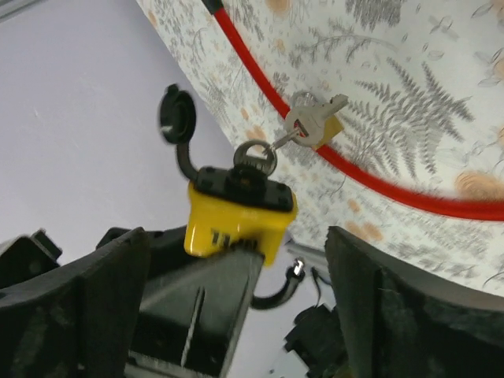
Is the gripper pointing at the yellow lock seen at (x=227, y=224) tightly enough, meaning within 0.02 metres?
yes
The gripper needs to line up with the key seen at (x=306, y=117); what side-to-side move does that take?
It's 0.07 metres to the right.
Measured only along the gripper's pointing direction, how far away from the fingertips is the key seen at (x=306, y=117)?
Something like 0.19 metres.
